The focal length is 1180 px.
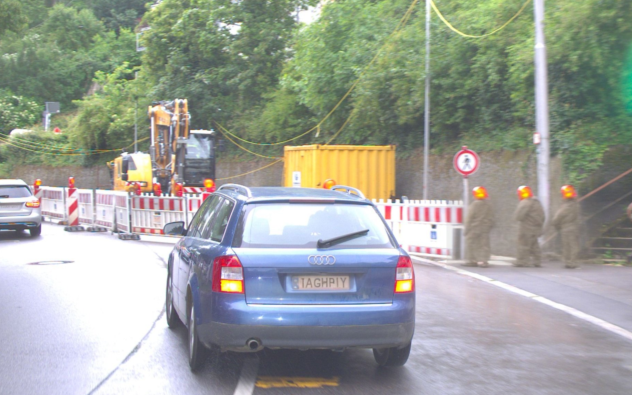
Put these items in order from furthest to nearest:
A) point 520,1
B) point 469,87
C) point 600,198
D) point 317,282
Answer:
point 469,87
point 520,1
point 600,198
point 317,282

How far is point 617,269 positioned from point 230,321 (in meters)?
11.5

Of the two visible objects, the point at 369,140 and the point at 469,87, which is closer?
the point at 469,87

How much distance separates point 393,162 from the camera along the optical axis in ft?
98.8

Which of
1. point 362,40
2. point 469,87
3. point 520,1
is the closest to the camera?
point 520,1

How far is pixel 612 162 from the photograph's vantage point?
21266 millimetres

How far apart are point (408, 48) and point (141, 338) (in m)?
20.2

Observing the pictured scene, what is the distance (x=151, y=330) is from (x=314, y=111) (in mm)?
28978

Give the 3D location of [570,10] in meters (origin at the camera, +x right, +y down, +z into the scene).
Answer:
(4.98, -3.64, 23.08)

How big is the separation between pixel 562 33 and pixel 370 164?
880 cm

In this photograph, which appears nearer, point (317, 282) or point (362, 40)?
point (317, 282)

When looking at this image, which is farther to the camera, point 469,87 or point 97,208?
point 97,208

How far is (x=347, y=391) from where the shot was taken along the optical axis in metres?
8.29

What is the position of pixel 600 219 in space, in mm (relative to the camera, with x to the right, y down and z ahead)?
(5085, 380, 21073)

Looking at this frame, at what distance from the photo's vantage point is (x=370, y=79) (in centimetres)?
3120

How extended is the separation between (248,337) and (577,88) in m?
15.4

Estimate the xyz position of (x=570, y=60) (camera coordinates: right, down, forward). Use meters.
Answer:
(4.69, -2.52, 21.78)

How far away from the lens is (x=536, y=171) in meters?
23.6

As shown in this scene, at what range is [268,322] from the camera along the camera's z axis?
7.97 meters

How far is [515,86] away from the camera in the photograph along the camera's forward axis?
25.3 meters

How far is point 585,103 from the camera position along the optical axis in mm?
22104

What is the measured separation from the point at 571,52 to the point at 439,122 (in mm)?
6740

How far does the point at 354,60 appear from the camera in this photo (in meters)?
33.6
